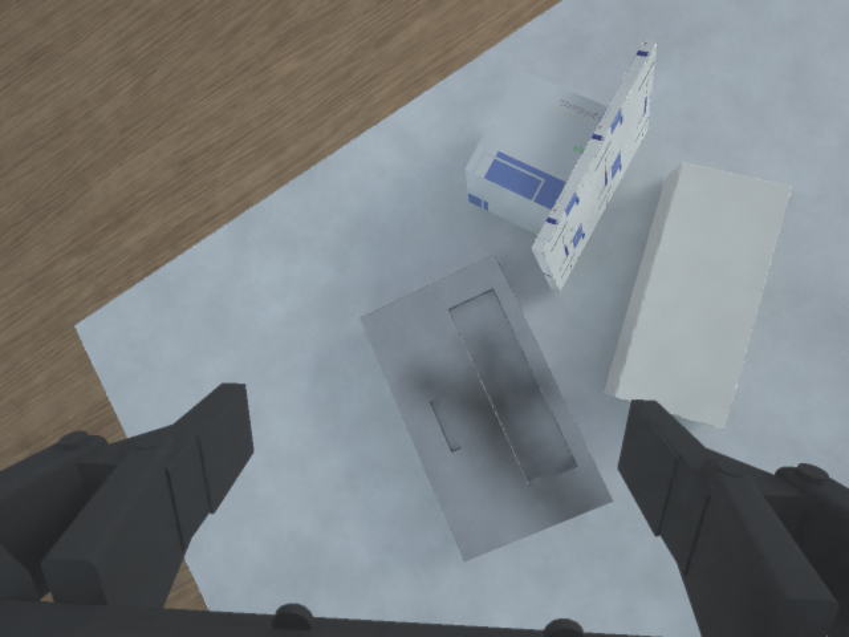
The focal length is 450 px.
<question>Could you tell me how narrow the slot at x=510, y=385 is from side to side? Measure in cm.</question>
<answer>3.2</answer>
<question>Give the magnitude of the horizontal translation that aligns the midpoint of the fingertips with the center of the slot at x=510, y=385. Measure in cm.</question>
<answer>2.8</answer>
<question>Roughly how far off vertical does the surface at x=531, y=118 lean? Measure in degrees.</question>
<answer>90</answer>
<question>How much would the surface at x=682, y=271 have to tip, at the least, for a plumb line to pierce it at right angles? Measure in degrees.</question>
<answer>0</answer>
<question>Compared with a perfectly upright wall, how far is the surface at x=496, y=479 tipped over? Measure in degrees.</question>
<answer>90</answer>
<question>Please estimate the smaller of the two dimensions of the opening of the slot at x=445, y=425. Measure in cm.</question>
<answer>0.7</answer>
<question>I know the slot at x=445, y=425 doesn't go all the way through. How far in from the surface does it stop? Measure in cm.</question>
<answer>0.7</answer>
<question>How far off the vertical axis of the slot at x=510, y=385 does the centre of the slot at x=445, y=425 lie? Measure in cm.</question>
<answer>4.9</answer>
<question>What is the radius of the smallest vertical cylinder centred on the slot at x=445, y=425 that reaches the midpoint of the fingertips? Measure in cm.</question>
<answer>3.0</answer>
